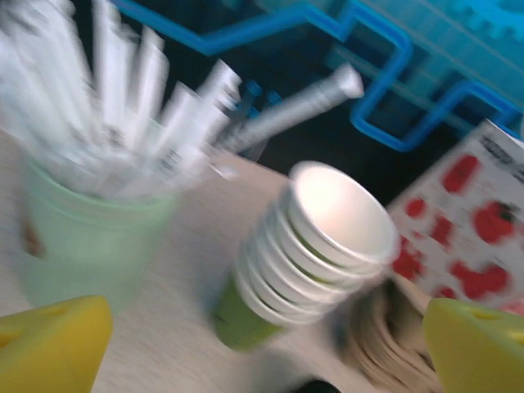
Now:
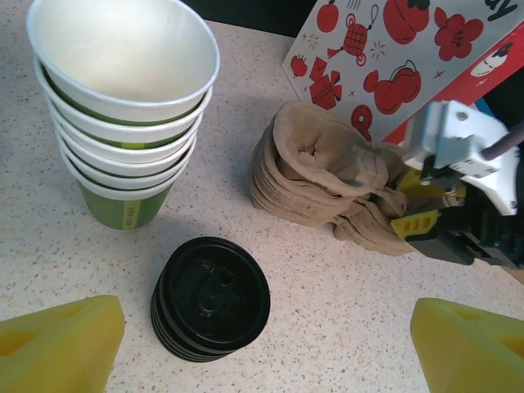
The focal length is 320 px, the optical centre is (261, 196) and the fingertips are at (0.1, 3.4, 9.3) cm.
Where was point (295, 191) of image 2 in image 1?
[404, 355]
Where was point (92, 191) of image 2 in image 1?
[243, 299]
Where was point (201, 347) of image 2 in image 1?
out of view
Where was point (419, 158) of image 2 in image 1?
out of view
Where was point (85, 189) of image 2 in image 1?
[236, 298]
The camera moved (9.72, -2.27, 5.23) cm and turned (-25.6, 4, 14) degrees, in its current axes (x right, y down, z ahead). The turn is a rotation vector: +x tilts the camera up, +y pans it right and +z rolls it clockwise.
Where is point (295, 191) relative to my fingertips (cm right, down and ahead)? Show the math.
Same point in image 1: (404, 355)
Lens distortion: small
Without the rotation = (404, 355) rotated by (25.6, -4, -14) degrees = (381, 169)
Disparity in x = 381 − 295 = 86 px
Pixels from centre = 381 − 261 = 120 px
Depth = (focal length × move right − pixels from centre × move ahead) ÷ disparity = (320 × 9.72 − 120 × 5.23) ÷ 86 = (3110.4 − 627.6) ÷ 86 = 2482.8 ÷ 86 = 28.9 cm
Right of the camera = (x − centre x) × depth ÷ focal length = (295 − 261) × 28.9 ÷ 320 = 3.1 cm
Down from the camera = (y − centre y) × depth ÷ focal length = (191 − 196) × 28.9 ÷ 320 = -0.5 cm
Offset = (right, down, depth) − fingertips = (3.1, -0.5, 28.9) − (0.1, 3.4, 9.3) = (3.0, -3.9, 19.6) cm
Between the fingers? no
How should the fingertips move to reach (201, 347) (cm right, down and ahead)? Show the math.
Same point in image 1: out of view, so can't triangulate
Depth ≈ 22.8 cm
Right of the camera = (x − centre x) × depth ÷ focal length = (201 − 261) × 22.8 ÷ 320 = -4.3 cm
Down from the camera = (y − centre y) × depth ÷ focal length = (347 − 196) × 22.8 ÷ 320 = 10.8 cm
Offset = (right, down, depth) − fingertips = (-4.3, 10.8, 22.8) − (0.1, 3.4, 9.3) = (-4.4, 7.4, 13.5) cm
Between the fingers? no
